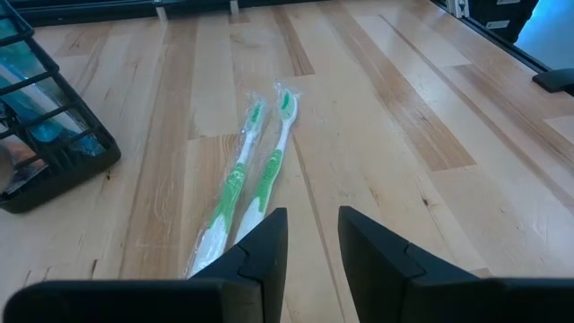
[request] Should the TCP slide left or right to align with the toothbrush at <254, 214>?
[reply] left
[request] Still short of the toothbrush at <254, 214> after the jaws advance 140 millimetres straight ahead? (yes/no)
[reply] no
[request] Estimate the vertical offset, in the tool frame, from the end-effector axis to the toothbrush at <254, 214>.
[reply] down by 36 millimetres
